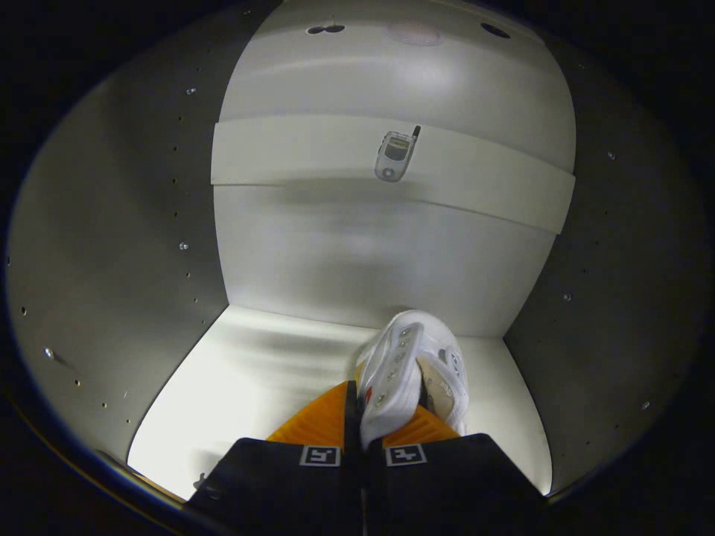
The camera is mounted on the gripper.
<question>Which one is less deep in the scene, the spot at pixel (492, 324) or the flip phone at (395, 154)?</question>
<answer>the flip phone at (395, 154)</answer>
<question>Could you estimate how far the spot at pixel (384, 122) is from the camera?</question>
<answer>15.7 cm</answer>
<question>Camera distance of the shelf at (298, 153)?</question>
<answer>17.4 cm</answer>
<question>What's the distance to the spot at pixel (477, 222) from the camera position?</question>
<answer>18.8 cm</answer>
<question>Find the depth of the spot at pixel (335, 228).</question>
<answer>20.5 cm</answer>
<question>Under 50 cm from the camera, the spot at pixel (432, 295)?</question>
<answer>yes</answer>
